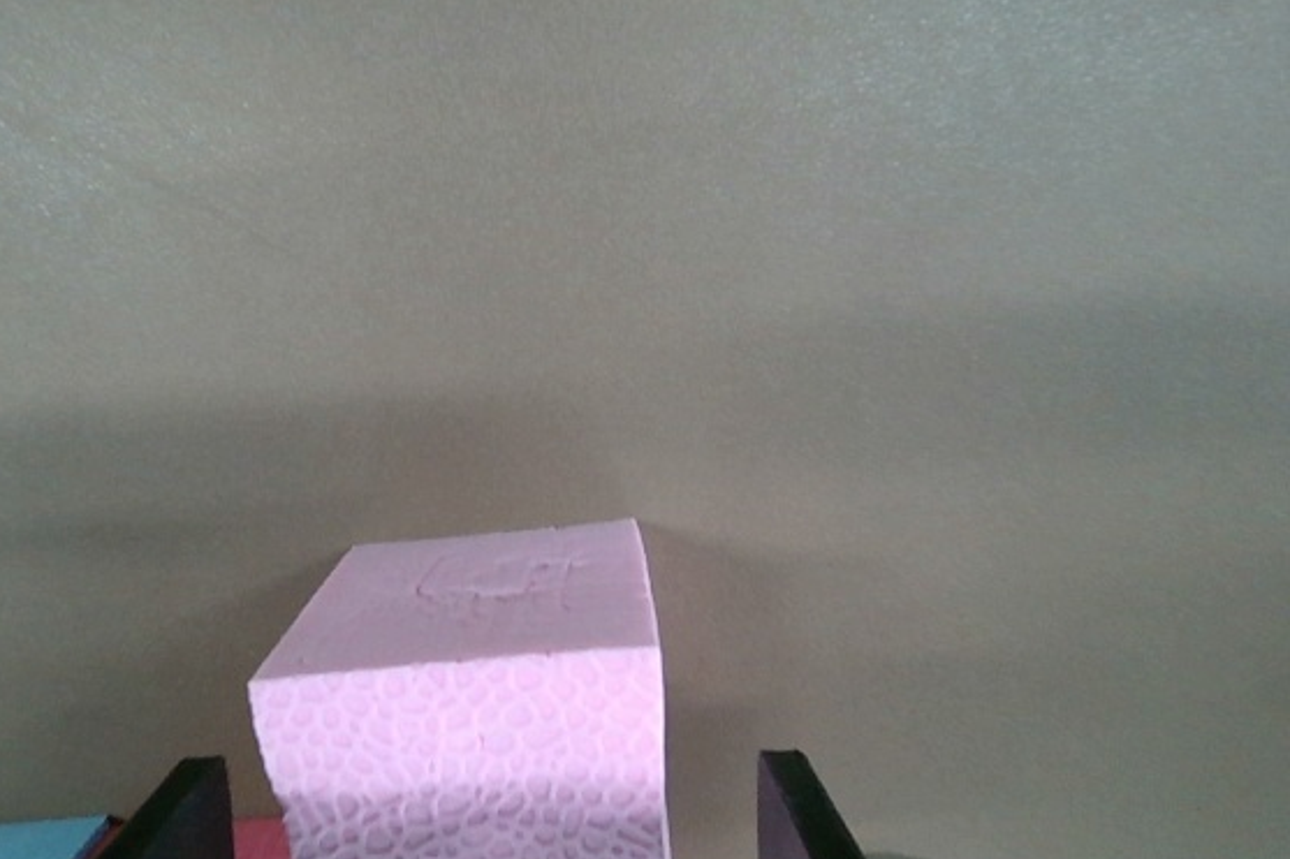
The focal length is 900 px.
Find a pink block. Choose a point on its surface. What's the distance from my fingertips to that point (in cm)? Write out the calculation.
Where the fingertips would meet: at (495, 769), depth ≈ 16.4 cm
Pink block: at (459, 705), depth ≈ 12.5 cm
Forward = object depth - fingertip depth = 12.5 - 16.4 = -3.9 cm
Right of the fingertips ≈ -0.2 cm
Down from the fingertips ≈ -2.3 cm
Total distance = sqrt(forward^2 + right^2 + down^2) = sqrt((-3.9)^2 + (-0.2)^2 + (-2.3)^2) = 4.5 cm
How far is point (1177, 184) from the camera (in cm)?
16.8
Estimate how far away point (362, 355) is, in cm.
18.0
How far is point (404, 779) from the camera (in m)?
0.127
